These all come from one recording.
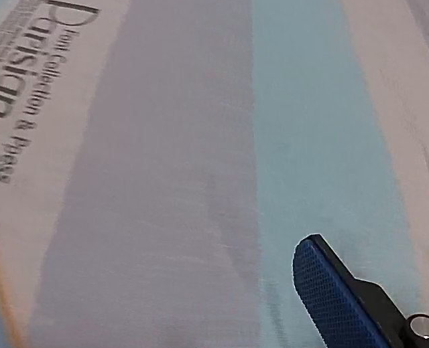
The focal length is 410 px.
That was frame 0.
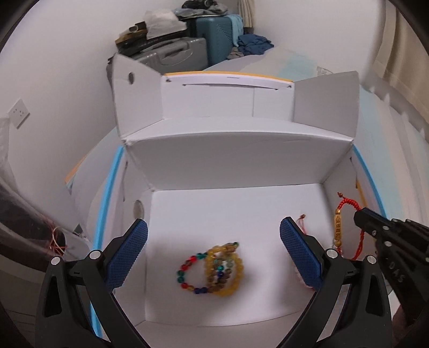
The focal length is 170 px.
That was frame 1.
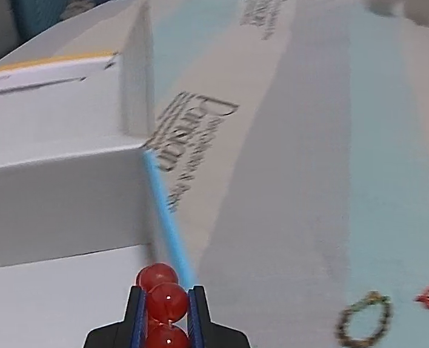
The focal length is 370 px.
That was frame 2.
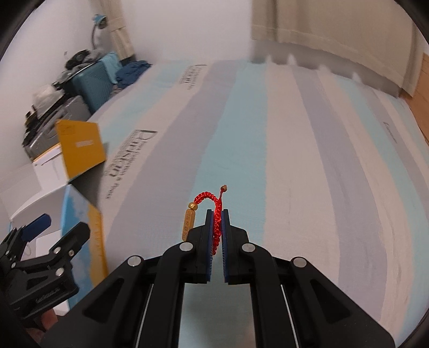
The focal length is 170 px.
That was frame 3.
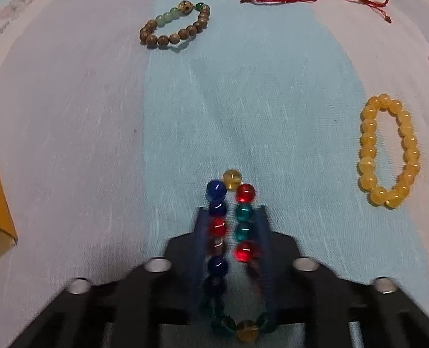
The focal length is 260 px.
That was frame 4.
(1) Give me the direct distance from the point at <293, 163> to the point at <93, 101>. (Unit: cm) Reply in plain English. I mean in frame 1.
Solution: Approximately 83.6 centimetres.
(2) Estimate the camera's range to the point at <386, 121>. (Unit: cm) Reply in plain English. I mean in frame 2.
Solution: Somewhere near 60.4 centimetres.
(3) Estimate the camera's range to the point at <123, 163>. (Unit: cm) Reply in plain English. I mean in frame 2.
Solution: The camera is 29.7 centimetres from the point at <123, 163>.
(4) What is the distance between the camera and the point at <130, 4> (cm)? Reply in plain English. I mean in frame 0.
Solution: Estimated at 46.3 centimetres.
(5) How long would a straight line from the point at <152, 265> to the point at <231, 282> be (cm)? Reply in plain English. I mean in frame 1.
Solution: It comes to 11.8 centimetres.
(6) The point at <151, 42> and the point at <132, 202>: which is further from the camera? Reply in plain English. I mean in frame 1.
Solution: The point at <151, 42> is the farther one.
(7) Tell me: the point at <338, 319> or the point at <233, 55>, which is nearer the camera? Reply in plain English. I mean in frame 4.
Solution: The point at <338, 319> is the nearer one.
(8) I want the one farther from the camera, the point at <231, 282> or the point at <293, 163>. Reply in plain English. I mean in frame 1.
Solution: The point at <293, 163> is more distant.
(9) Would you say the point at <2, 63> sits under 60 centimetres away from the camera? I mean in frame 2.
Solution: No.
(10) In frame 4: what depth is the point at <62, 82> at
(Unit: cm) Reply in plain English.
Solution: The point at <62, 82> sits about 15.6 centimetres away.
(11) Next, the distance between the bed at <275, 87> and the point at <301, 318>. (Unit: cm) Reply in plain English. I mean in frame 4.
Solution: About 13.3 centimetres.
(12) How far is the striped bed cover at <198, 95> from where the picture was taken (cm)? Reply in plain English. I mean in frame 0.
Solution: It's 39.1 centimetres away.
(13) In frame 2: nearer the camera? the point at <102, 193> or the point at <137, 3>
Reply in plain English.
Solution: Closer: the point at <102, 193>
